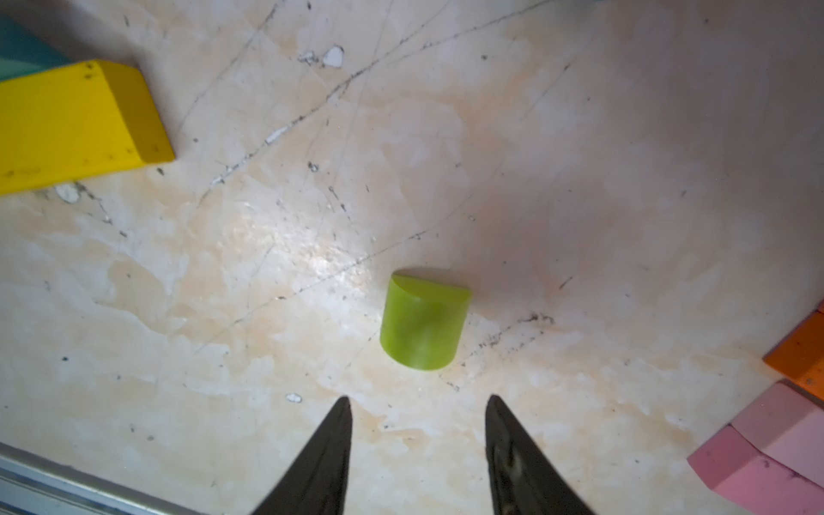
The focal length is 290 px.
xyz of the lime-green stub relative to the camera, in inches, axes x right, y up, z backward.
=> (0.2, -0.8, -4.4)
